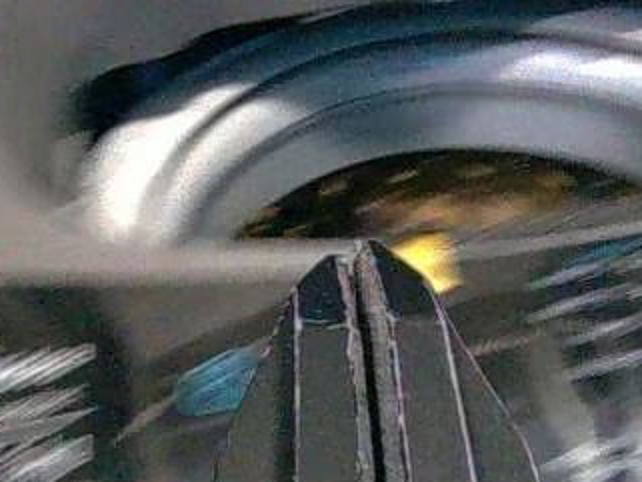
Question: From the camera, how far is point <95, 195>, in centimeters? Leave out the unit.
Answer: 42.0

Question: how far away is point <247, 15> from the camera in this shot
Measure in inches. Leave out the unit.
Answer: 18.0

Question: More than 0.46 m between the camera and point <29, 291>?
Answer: no

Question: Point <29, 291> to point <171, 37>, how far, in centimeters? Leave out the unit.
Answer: 27.1

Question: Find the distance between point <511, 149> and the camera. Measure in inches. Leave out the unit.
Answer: 23.4

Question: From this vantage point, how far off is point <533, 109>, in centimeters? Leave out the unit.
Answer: 56.4

